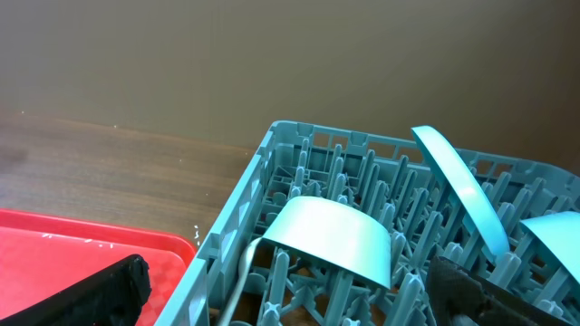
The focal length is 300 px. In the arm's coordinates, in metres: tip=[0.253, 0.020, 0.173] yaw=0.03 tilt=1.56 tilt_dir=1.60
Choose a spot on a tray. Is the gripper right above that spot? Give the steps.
Tray: at (57, 249)
Where the gripper would land: below the image
Gap right in the image ≈ -0.229 m
Gap up in the image ≈ 0.174 m
Image right, in the arm's axes = (cos(yaw), sin(yaw)) = (cos(0.03), sin(0.03)) = (1.000, 0.030)
Image up, in the arm's axes = (-sin(yaw), cos(yaw)) = (-0.030, 1.000)
Move = gap right · image right + gap up · image up = -0.229 · (1.000, 0.030) + 0.174 · (-0.030, 1.000) = (-0.234, 0.167) m
Target = tip + move = (0.253, 0.020) + (-0.234, 0.167) = (0.019, 0.187) m
Length of the move = √((-0.234)² + 0.167²) = 0.287 m
Lined up (within 0.02 m)? 0.287 ≥ 0.02, so no
